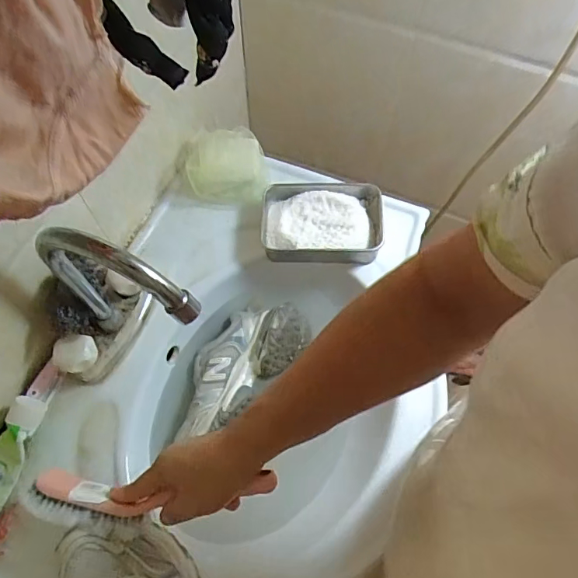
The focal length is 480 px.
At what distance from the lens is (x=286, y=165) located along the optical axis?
0.649 metres

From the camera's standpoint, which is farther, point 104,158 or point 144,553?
point 144,553

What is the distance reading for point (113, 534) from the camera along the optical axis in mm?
416

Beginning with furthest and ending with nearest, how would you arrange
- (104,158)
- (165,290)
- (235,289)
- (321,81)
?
(321,81)
(235,289)
(165,290)
(104,158)

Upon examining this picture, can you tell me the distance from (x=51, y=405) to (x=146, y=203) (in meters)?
0.271

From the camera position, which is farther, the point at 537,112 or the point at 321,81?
the point at 321,81

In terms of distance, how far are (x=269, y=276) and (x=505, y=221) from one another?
14.89 inches

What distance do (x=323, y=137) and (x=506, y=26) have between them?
352 millimetres

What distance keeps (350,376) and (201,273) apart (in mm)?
306

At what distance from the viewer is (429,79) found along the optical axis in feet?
2.013

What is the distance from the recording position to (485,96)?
2.005 ft

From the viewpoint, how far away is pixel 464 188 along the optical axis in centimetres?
68.5

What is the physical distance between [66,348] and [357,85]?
21.57 inches

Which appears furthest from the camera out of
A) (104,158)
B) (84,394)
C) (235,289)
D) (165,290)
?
(235,289)

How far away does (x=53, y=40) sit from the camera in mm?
235

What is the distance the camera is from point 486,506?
199mm

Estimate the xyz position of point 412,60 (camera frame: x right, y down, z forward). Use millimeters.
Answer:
(154, -283, 595)

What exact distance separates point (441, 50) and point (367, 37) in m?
0.103

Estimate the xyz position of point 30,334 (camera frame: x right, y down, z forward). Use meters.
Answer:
(-0.270, 0.047, 0.500)

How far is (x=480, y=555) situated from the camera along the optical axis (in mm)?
195

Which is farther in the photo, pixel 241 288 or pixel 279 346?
pixel 241 288

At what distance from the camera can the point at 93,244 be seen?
1.139 feet

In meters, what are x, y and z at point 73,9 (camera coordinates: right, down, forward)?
(-0.112, -0.145, 0.248)
